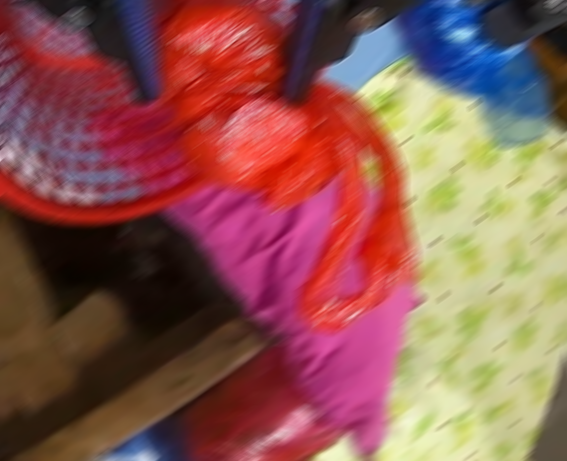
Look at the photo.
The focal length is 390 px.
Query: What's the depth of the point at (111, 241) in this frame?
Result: Approximately 92.6 centimeters
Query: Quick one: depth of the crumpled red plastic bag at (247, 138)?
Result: Approximately 11.3 centimeters
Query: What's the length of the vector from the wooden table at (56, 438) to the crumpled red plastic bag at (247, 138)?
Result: Approximately 39.2 centimeters
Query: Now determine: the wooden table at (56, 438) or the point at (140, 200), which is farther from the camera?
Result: The wooden table at (56, 438)
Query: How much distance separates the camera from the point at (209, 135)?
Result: Approximately 11.2 centimeters
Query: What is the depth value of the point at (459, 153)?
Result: Approximately 110.0 centimeters
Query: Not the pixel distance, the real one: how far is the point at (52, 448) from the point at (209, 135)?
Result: Approximately 39.7 centimeters
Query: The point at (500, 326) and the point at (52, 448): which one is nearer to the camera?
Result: The point at (52, 448)
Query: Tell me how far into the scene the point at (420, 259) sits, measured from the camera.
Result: Approximately 110.1 centimeters
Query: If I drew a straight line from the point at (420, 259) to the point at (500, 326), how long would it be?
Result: Approximately 36.3 centimeters
